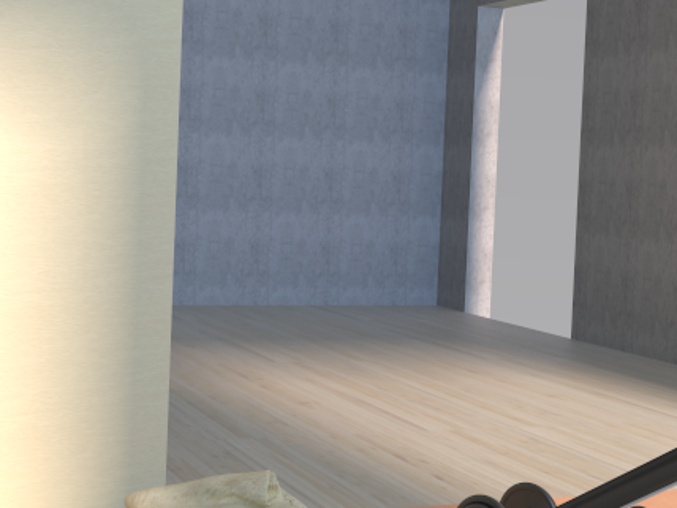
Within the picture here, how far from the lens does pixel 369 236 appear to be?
964 cm

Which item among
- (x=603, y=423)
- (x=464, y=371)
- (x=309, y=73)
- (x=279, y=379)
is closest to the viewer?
(x=603, y=423)

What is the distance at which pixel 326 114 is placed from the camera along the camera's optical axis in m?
9.48

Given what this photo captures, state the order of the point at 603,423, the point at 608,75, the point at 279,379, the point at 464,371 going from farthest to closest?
1. the point at 608,75
2. the point at 464,371
3. the point at 279,379
4. the point at 603,423

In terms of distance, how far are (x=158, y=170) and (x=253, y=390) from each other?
2227mm

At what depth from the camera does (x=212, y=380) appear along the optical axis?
6.05 meters

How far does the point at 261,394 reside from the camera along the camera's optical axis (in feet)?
18.8

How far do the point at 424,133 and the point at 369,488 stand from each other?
5.86m

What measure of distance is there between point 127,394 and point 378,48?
6129mm

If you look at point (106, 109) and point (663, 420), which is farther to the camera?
point (663, 420)

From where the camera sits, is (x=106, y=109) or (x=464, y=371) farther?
(x=464, y=371)

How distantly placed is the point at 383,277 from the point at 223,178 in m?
1.33

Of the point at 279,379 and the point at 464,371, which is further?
the point at 464,371

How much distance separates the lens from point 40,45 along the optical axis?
3.62 meters

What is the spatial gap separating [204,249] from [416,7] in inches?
87.6

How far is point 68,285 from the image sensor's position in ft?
12.1

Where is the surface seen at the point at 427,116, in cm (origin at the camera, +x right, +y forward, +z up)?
(62, 974, 96)

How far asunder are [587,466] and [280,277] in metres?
5.11

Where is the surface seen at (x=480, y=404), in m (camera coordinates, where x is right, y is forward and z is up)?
(0.57, 5.66, -0.61)

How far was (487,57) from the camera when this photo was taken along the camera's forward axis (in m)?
9.37

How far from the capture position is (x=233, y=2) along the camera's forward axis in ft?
30.2

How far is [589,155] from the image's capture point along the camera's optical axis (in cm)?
793

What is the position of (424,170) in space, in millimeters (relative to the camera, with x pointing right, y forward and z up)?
(604, 9761, 585)
